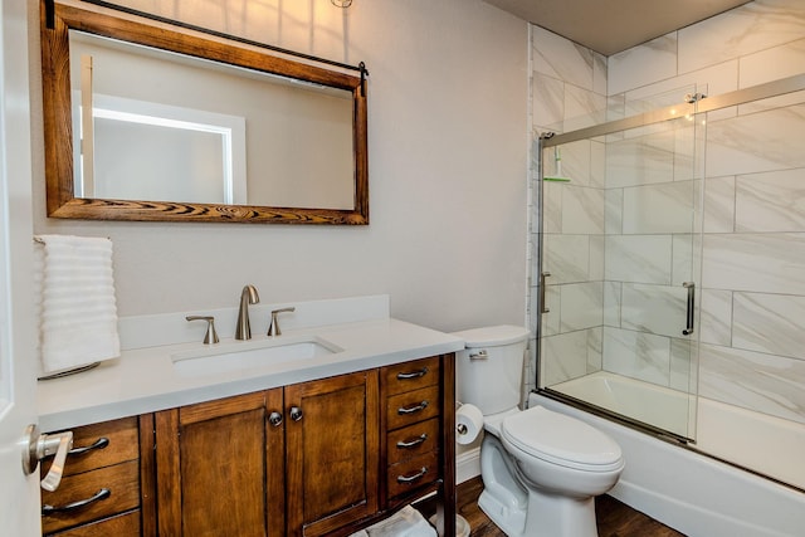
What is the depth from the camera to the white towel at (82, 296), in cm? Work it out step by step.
Edges: (75, 235), (80, 368)
Real size across the view ≈ 35.8 cm
Size in the image = √((80 − 75)² + (368 − 235)²) = 133 px
Focal length ≈ 420 px
Depth = focal length × real size / size in the image = 420 × 35.8 / 133 = 113.1 cm
